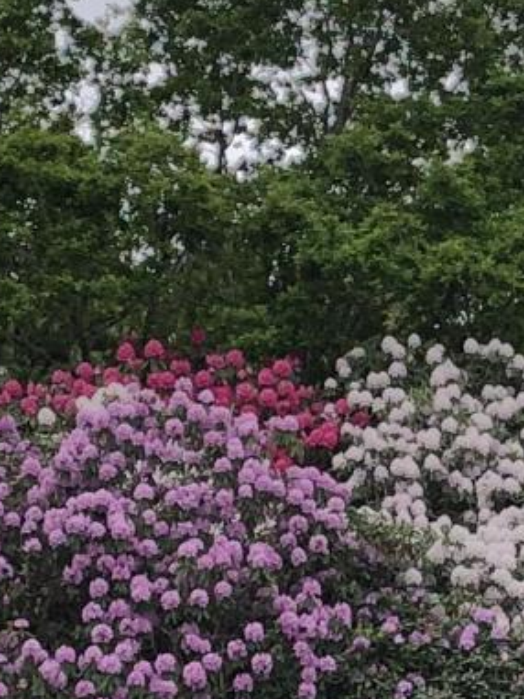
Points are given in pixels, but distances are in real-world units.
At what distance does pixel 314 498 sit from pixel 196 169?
4.27 metres

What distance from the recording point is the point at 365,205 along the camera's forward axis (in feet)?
37.3

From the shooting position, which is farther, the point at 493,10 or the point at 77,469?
the point at 493,10

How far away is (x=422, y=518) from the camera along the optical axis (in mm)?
8094

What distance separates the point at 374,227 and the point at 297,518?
4.18 metres

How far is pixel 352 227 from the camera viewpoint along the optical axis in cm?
1082

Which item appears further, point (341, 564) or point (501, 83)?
point (501, 83)

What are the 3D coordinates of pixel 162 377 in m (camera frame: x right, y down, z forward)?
(-0.56, 0.16, 9.08)

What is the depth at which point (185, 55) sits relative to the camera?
12.9 metres

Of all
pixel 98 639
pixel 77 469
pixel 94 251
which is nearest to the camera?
pixel 98 639

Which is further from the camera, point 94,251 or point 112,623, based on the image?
point 94,251

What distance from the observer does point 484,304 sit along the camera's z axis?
10.9m

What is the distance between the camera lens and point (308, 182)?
446 inches

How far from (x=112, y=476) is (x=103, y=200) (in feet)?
15.1

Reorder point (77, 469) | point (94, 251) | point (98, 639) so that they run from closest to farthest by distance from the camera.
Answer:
point (98, 639), point (77, 469), point (94, 251)

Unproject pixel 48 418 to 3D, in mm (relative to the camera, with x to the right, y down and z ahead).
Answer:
(-1083, 354, 8149)

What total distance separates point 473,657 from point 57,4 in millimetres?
8268

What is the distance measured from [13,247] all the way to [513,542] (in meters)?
4.92

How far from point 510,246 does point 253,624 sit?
5132 millimetres

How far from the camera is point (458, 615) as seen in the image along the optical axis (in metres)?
6.88

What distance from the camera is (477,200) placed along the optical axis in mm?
11006

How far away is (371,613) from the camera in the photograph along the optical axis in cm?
670

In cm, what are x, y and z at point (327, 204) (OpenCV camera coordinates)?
(46, -102, 1124)
